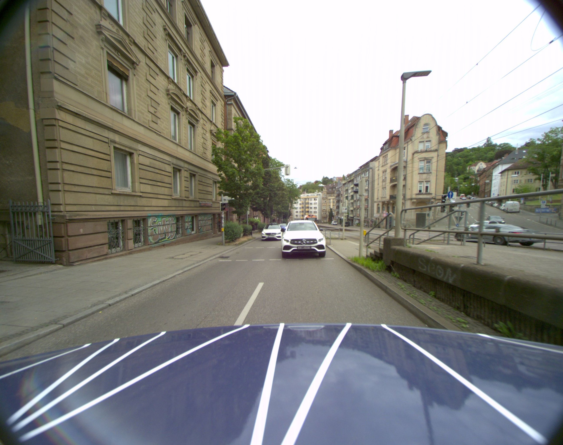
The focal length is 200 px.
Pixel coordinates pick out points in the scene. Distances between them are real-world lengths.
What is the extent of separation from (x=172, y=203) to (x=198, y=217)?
10.6ft

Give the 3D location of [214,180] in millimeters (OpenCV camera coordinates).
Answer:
(-6135, -3923, 17760)

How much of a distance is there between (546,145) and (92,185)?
10286 cm

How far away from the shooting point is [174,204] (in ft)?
39.5

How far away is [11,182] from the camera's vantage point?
6.35 meters

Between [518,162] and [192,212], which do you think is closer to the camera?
[192,212]

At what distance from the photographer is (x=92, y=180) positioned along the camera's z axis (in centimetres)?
722

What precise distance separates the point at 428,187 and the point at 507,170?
55.5 metres

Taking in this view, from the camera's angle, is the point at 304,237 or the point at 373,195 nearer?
the point at 304,237

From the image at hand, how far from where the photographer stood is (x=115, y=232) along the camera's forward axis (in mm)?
8524

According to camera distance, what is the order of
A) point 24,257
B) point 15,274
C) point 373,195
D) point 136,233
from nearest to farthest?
1. point 15,274
2. point 24,257
3. point 136,233
4. point 373,195

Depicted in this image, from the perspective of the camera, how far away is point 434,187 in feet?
112

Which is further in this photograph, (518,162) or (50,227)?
(518,162)

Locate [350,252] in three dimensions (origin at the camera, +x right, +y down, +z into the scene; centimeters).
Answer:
(344, 142, 1006)

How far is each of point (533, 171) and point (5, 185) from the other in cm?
10144

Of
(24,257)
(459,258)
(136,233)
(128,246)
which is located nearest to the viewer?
(459,258)

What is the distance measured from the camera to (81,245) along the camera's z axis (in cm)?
681

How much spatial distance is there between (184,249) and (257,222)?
74.4 feet

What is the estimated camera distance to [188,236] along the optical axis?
13.7m

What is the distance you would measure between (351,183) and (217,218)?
2687 inches

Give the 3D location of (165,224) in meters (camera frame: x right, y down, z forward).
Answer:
(-6.60, 0.00, 11.17)

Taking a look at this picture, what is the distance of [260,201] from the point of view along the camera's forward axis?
25.7m

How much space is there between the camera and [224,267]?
7691mm
